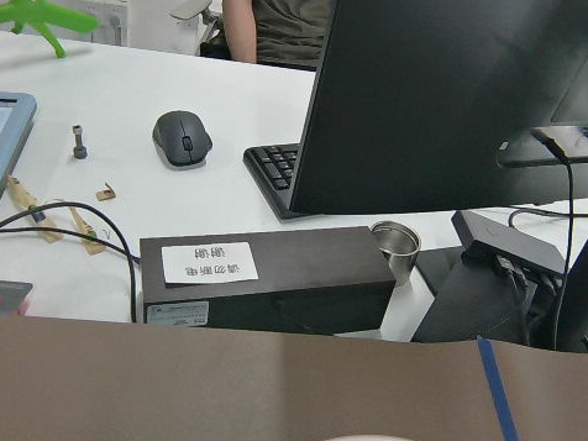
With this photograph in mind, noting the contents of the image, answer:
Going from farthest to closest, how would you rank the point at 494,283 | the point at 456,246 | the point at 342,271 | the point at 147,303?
1. the point at 456,246
2. the point at 494,283
3. the point at 342,271
4. the point at 147,303

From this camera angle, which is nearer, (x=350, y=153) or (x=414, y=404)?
(x=414, y=404)

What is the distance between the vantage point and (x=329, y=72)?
388 mm

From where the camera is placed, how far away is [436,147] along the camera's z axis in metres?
0.457

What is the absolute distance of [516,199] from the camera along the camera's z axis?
1.748 ft

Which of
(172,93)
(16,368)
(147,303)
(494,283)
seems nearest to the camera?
(16,368)

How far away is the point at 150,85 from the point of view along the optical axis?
35.10 inches

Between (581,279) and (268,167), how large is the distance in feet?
1.282

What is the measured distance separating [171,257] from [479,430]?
0.947ft

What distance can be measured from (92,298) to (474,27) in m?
0.412

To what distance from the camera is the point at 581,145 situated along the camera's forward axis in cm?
50.6

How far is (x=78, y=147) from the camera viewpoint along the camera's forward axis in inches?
28.17

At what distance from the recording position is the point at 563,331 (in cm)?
52.9

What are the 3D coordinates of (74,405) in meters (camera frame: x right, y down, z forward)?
(-0.132, 0.112, 0.353)

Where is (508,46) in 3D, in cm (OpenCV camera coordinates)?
(15.5, -12.6, 40.4)

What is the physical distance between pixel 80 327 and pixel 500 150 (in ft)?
1.170

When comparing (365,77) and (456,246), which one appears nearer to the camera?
(365,77)

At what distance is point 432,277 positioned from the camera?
631 millimetres

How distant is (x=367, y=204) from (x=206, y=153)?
0.326 metres

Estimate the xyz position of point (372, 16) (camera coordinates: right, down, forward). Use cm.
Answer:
(5.1, -13.2, 36.4)

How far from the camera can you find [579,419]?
0.394 m

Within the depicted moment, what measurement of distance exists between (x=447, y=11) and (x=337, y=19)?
0.249ft
